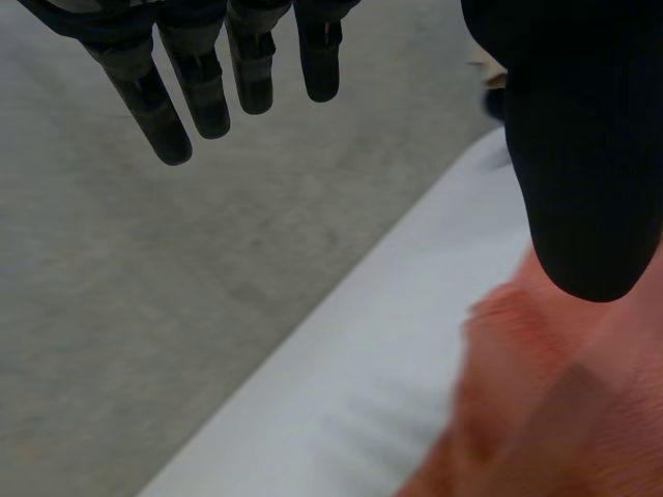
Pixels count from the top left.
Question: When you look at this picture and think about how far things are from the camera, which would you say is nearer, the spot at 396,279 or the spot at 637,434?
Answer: spot at 637,434

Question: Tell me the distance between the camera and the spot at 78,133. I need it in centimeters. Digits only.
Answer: 58.3

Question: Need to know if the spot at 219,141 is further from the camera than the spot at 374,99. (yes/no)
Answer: No

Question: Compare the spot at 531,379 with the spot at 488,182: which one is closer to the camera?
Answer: spot at 531,379

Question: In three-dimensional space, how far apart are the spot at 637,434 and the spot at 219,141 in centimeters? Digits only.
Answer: 64.2

